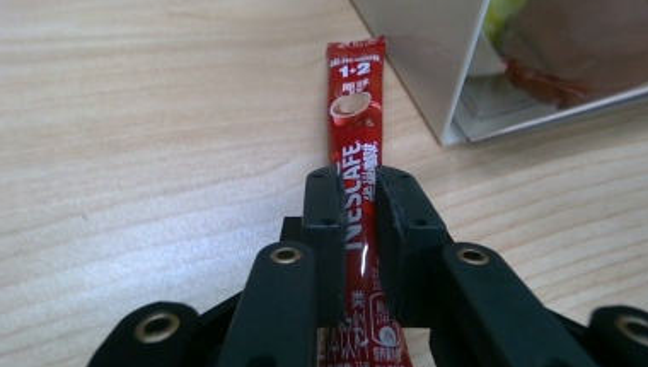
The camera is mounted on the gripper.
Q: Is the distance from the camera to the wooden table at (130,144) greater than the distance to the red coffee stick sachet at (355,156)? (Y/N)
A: Y
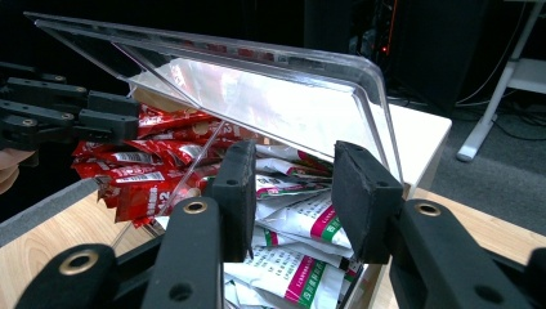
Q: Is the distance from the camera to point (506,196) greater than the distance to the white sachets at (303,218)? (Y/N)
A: Y
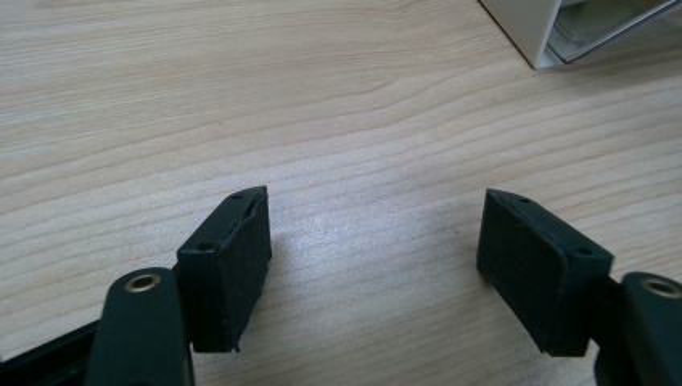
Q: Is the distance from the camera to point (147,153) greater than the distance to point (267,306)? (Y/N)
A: Y
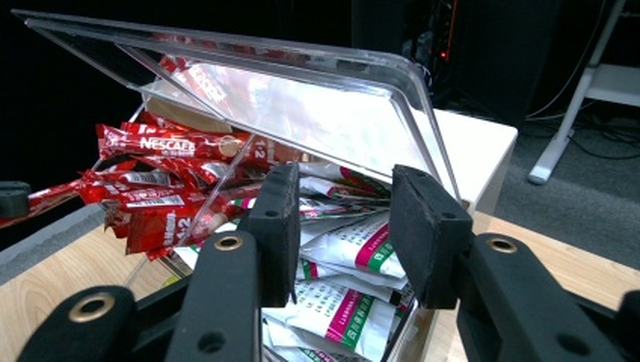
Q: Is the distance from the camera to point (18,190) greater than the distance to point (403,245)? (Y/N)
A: Y
